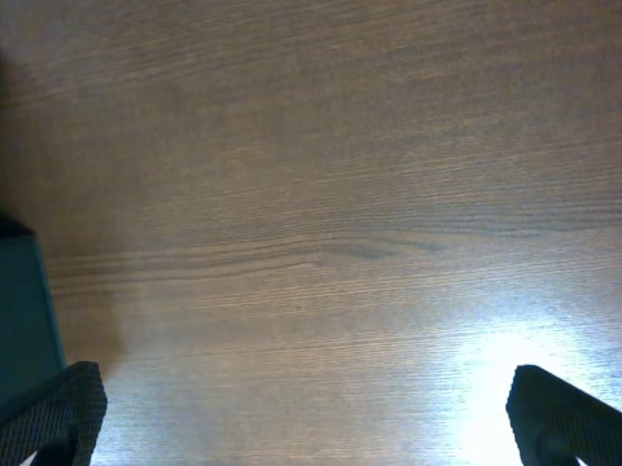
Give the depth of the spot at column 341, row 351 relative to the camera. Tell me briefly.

The camera is 36.8 cm from the spot at column 341, row 351.

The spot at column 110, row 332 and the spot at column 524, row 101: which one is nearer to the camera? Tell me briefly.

The spot at column 524, row 101 is the nearer one.

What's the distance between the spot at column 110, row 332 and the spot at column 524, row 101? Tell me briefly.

The distance is about 40.5 cm.

